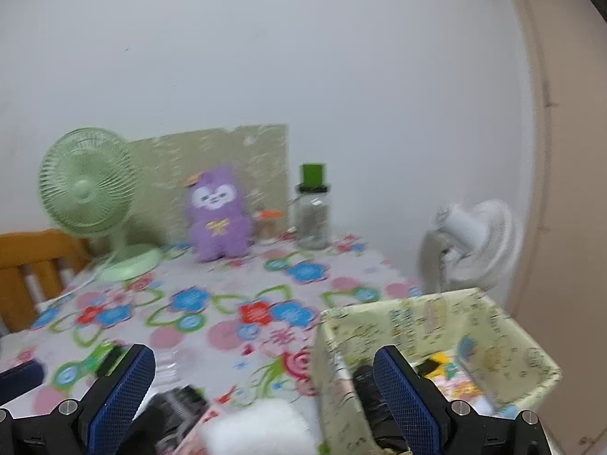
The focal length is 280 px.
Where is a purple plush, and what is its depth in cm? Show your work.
Position in the image: (221, 227)
Endpoints: (191, 225), (244, 206)
Size in pixels = √((244 - 191)² + (225 - 206)²) = 56 px
True size ≈ 12.2 cm
Distance from the camera = focal length · true size / size in pixels = 280 · 12.2 / 56 = 61.0 cm
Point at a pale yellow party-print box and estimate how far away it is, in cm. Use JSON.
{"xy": [462, 324], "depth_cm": 25.9}
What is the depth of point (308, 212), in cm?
58.4
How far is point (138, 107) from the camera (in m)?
0.56
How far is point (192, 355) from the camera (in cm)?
34.0
